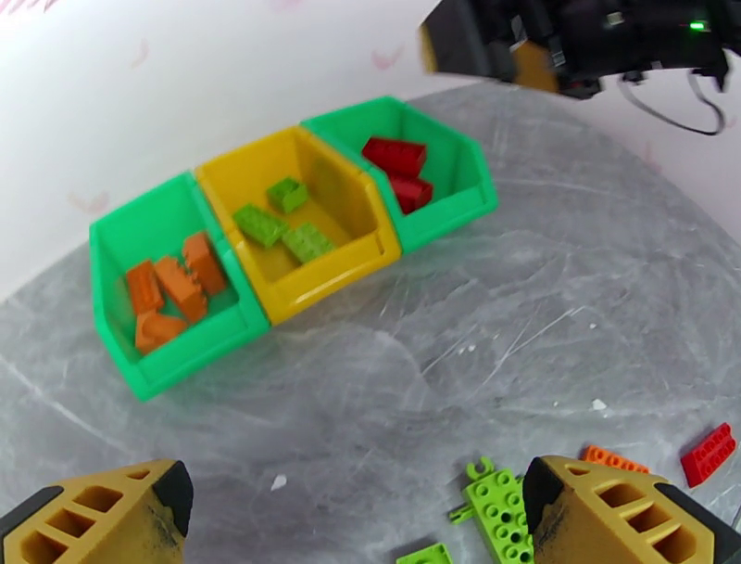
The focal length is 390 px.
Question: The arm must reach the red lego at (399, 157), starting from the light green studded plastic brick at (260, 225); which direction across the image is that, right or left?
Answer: right

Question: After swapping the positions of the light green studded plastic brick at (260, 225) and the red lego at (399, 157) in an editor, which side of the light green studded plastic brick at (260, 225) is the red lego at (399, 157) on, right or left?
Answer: left

